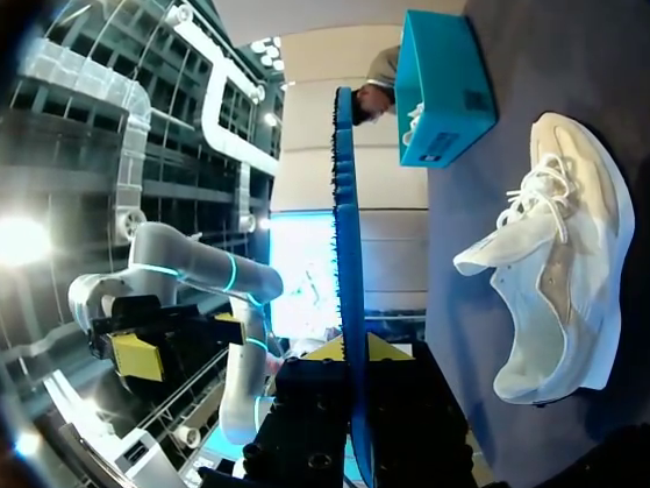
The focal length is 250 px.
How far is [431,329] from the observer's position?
816 mm

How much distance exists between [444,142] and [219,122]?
6242 millimetres

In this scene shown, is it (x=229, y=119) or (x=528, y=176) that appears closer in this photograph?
(x=528, y=176)

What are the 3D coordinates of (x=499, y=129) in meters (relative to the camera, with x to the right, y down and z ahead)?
(0.296, -0.203, 0.312)

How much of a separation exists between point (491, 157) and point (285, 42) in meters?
2.27

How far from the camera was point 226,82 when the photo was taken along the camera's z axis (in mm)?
4816

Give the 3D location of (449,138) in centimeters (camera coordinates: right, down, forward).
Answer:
(25.3, -22.4, 42.9)

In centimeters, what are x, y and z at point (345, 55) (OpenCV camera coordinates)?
(13.2, -181.7, 184.8)

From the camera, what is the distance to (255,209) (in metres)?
7.38

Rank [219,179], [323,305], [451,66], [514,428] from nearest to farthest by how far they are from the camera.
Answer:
1. [514,428]
2. [451,66]
3. [323,305]
4. [219,179]

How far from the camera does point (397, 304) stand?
85.42 inches

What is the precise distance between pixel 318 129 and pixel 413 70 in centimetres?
183.7

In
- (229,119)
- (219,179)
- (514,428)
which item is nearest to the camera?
(514,428)

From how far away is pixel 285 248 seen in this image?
199.9 centimetres

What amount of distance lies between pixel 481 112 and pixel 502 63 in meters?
0.11

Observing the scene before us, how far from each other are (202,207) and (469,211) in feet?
21.40

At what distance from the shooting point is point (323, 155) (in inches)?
87.72

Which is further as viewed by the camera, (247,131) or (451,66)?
(247,131)

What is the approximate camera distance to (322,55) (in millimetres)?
1862

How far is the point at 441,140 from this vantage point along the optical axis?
0.45 metres

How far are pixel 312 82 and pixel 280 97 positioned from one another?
14.992 feet

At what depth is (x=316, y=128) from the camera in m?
2.26

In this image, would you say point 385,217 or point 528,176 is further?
point 385,217
